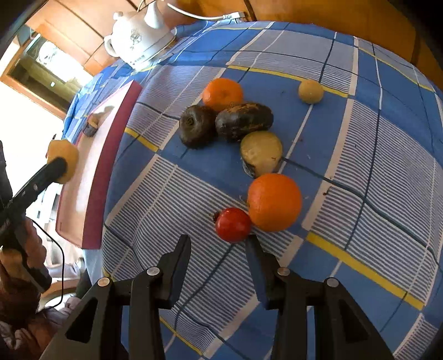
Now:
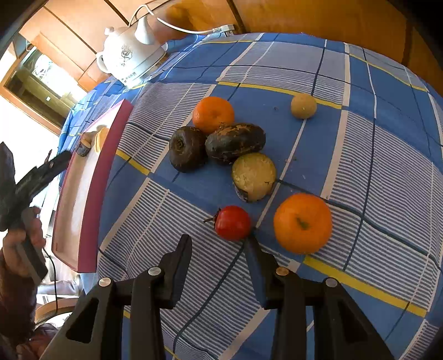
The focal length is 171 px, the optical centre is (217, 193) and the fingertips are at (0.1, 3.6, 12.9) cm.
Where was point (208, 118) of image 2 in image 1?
[218, 98]
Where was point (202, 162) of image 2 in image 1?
[211, 139]
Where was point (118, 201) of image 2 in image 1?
[126, 176]
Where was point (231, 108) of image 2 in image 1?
[241, 90]
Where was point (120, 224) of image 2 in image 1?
[126, 199]
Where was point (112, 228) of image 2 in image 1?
[118, 202]
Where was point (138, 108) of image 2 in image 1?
[147, 89]
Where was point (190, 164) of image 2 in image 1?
[199, 140]
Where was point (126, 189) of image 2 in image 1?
[134, 165]
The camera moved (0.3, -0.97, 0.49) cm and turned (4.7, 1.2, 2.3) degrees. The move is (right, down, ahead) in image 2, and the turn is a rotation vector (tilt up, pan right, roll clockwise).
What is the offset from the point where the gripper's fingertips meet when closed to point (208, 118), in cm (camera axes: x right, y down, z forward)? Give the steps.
Match in image 1: (218, 98)
Lens distortion: too large to triangulate
Depth by eye ≈ 14.8 cm
Right of the camera ≈ -0.9 cm
Down from the camera ≈ -7.0 cm
From the fingertips = (right, down, depth) − fingertips = (-0.9, -7.0, 14.8) − (0.1, 3.6, 12.9) = (-1.0, -10.6, 1.9) cm
Would the fingertips close on that exact spot? no
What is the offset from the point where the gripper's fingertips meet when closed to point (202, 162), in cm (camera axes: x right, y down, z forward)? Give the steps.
Match in image 1: (211, 139)
Lens distortion: small
Without the rotation = (211, 139) rotated by (-4.7, -1.2, -2.3) degrees = (206, 154)
Disparity in y = 154 − 162 = -8 px, too small to triangulate
Depth by eye ≈ 15.6 cm
Right of the camera = (x − centre x) × depth ÷ focal length = (202 − 217) × 15.6 ÷ 171 = -1.4 cm
Down from the camera = (y − centre y) × depth ÷ focal length = (162 − 193) × 15.6 ÷ 171 = -2.8 cm
From the fingertips = (right, down, depth) − fingertips = (-1.4, -2.8, 15.6) − (0.1, 3.6, 12.9) = (-1.5, -6.4, 2.7) cm
Would the fingertips close on that exact spot? no
